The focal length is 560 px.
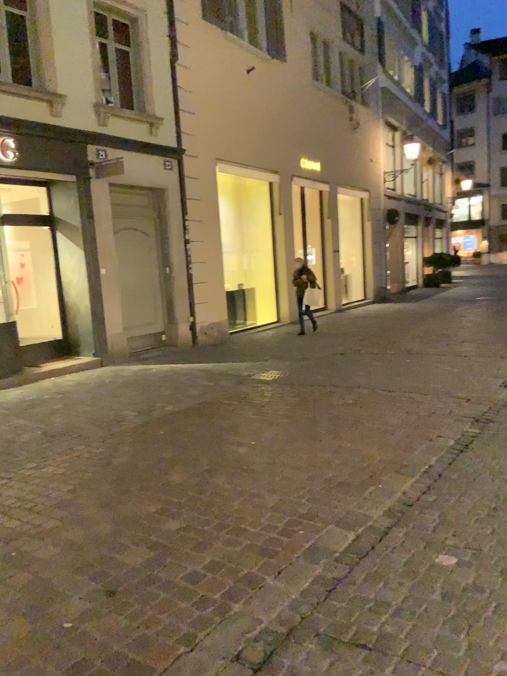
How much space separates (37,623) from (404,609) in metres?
1.45

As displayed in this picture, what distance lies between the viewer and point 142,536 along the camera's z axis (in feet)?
9.55

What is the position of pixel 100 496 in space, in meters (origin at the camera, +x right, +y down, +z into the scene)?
(-0.94, 1.03, 3.47)

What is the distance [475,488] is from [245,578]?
1602mm

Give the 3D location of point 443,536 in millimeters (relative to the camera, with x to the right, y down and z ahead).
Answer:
(940, 1010, 2750)

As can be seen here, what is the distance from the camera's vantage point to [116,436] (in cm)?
475

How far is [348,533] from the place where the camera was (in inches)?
112

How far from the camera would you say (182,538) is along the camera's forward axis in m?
2.86

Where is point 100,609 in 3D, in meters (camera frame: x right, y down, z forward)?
(-0.62, 1.14, 2.29)

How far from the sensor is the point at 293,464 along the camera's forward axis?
3.86 metres

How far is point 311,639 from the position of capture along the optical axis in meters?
2.05

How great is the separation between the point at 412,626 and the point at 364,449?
6.82 ft

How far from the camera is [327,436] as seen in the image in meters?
4.48

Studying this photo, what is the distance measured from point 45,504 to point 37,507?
49 mm

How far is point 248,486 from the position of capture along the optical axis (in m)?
3.52

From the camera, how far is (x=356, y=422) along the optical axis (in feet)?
15.8
